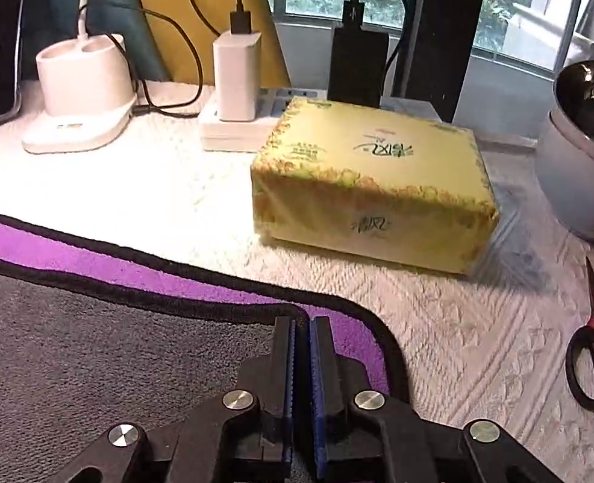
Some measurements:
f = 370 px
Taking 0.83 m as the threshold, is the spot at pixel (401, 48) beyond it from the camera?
No
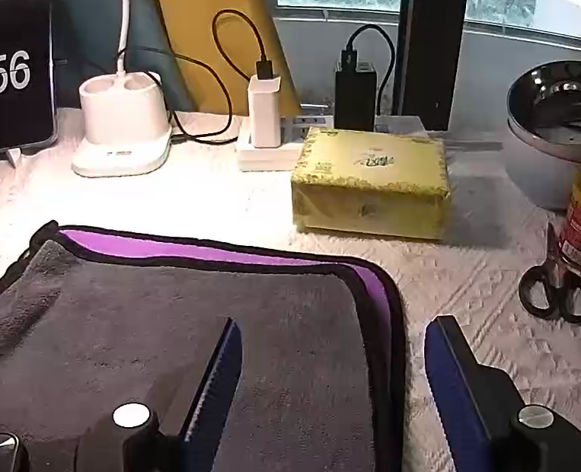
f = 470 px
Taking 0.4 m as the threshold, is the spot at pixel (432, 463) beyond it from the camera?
No
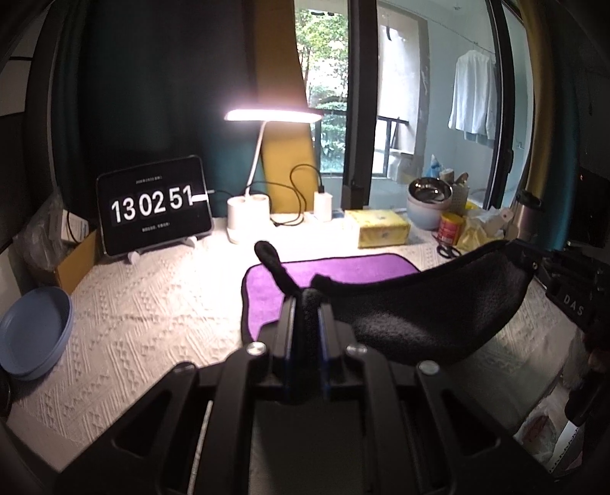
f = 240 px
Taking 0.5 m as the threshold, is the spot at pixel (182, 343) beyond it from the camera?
No
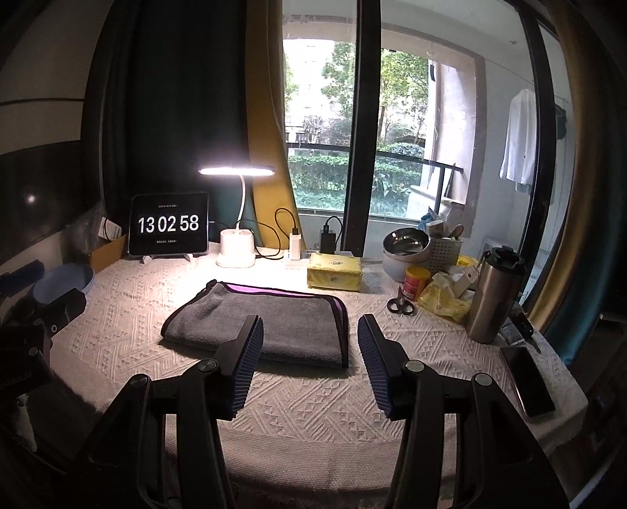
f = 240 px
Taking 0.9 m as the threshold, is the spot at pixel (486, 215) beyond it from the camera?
Yes
